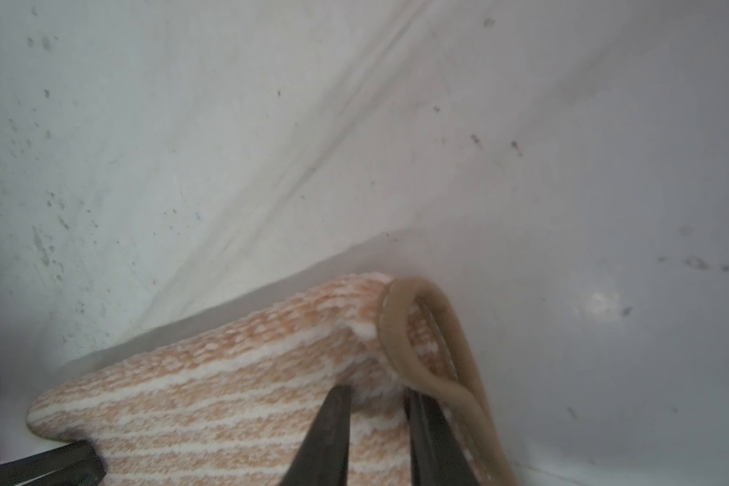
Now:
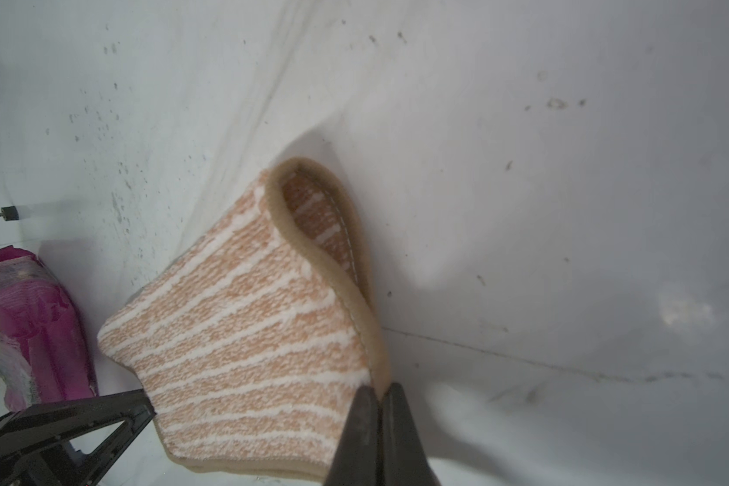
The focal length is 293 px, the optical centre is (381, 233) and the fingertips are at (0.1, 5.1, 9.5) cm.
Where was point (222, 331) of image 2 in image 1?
[240, 433]
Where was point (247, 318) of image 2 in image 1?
[283, 425]
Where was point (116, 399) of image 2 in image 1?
[51, 476]
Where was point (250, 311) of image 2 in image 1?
[289, 419]
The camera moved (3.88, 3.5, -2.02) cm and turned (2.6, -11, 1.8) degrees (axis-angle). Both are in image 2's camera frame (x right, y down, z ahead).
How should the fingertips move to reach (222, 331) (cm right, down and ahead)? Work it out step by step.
Match in image 1: (240, 433)
Lens distortion: small
With the camera's turn undone = (240, 433) rotated by (-2.6, 11, -1.8) degrees = (307, 442)
Disparity in y = 442 - 331 = 111 px
Pixels from centre = 442 - 233 = 209 px
Depth = (focal length * move down - pixels from centre * move ahead) / disparity = (293 * 3.5 - 209 * (-2.02)) / 111 = (1025.5 - (-422.18)) / 111 = 1447.68 / 111 = 13.0 cm
Right of the camera ≈ -7.0 cm
Down from the camera ≈ 4.1 cm
From the fingertips = (right, down, depth) - fingertips = (-7.0, 4.1, 13.0) - (0.1, 5.1, 9.5) = (-7.1, -1.0, 3.5) cm
Between the fingers? no
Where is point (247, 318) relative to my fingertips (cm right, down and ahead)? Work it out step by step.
Match in image 1: (283, 425)
Lens distortion: small
With the camera's turn undone = (283, 425) rotated by (-2.6, 11, -1.8) degrees = (347, 438)
Disparity in y = 438 - 318 = 120 px
Pixels from centre = 438 - 233 = 205 px
Depth = (focal length * move down - pixels from centre * move ahead) / disparity = (293 * 3.5 - 205 * (-2.02)) / 120 = (1025.5 - (-414.1)) / 120 = 1439.6 / 120 = 12.0 cm
Right of the camera ≈ -5.5 cm
Down from the camera ≈ 3.2 cm
From the fingertips = (right, down, depth) - fingertips = (-5.5, 3.2, 12.0) - (0.1, 5.1, 9.5) = (-5.6, -1.9, 2.5) cm
Between the fingers? no
